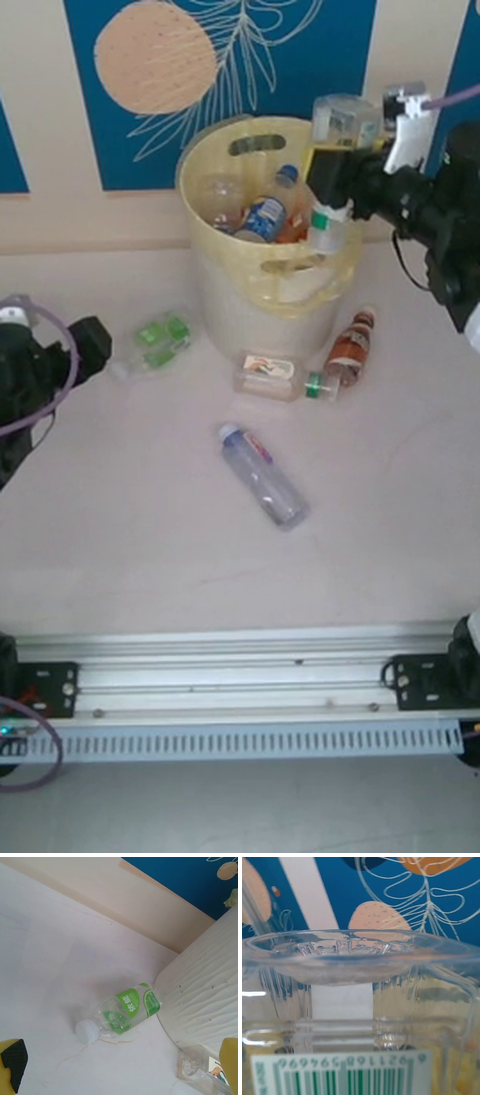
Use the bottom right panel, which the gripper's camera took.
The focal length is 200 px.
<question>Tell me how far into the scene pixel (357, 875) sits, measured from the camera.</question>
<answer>About 38.8 cm.</answer>
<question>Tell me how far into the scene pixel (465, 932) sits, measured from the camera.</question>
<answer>About 33.5 cm.</answer>
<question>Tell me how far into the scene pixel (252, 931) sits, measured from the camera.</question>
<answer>About 69.7 cm.</answer>
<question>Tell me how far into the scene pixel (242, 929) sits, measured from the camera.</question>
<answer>About 67.2 cm.</answer>
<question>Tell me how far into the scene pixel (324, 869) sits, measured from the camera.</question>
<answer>About 42.5 cm.</answer>
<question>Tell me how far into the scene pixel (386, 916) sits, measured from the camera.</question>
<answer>About 40.3 cm.</answer>
